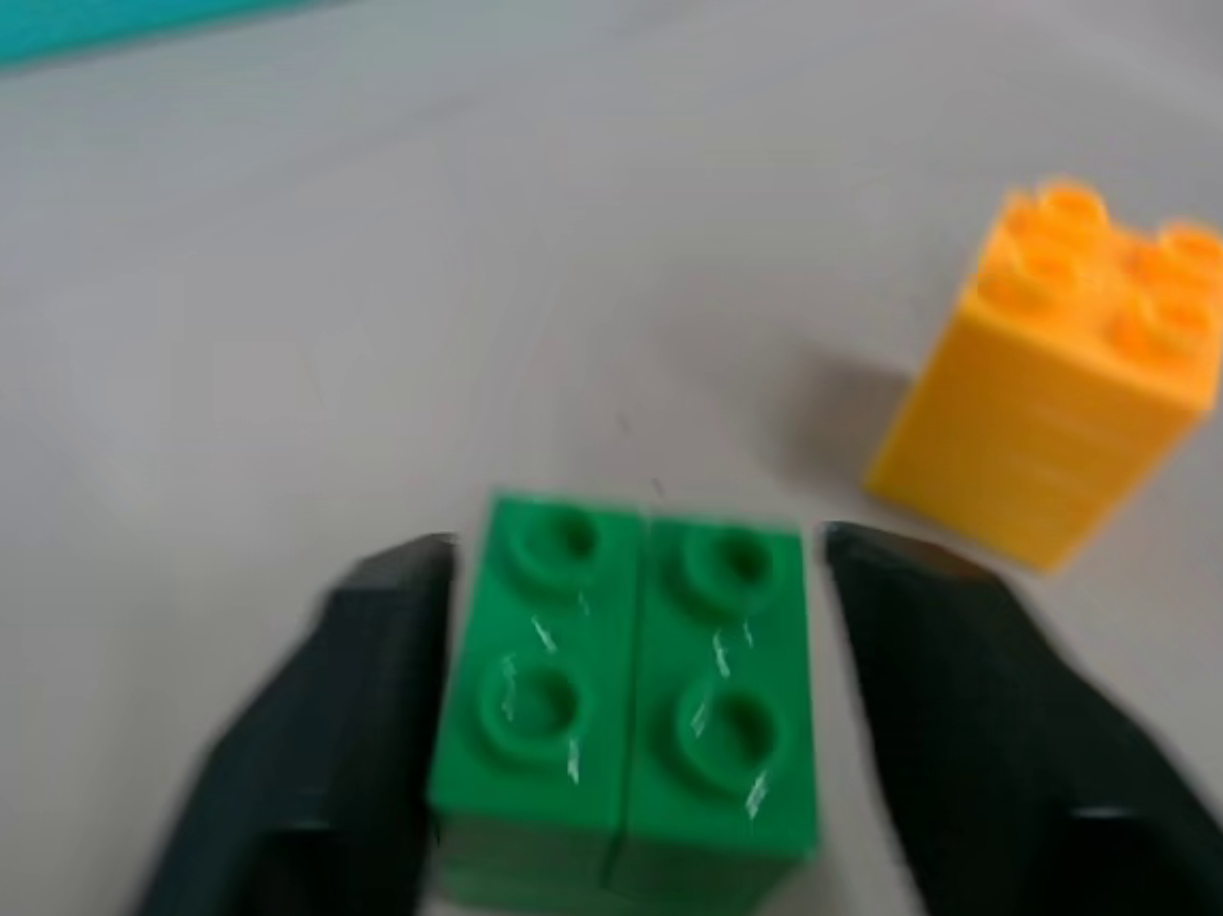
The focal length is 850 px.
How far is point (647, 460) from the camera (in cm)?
13.8
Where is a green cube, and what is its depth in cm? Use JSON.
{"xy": [626, 705], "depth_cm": 7.4}
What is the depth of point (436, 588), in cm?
8.9
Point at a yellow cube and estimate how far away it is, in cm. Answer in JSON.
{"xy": [1061, 374], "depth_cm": 10.3}
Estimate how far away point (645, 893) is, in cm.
8.2
